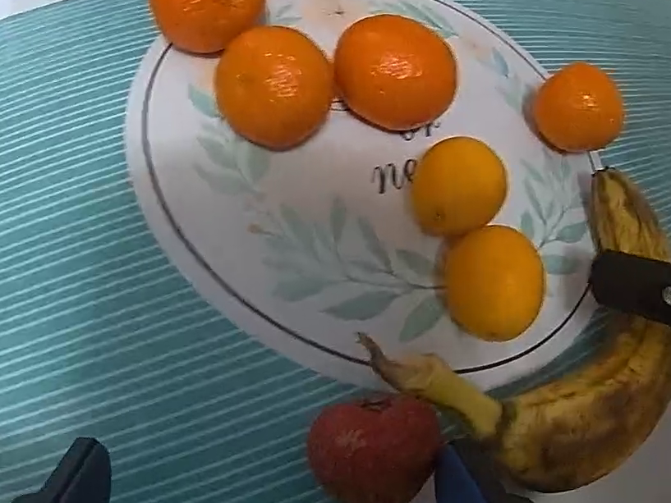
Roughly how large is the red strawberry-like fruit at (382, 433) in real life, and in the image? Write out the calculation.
Actual size: about 3.1 cm
Endpoints: (335, 499), (410, 395)
Size in pixels = sqrt((410 - 335)^2 + (499 - 395)^2) = 128 px
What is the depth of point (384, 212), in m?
0.164
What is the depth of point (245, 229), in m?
0.156
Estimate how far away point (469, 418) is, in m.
0.128
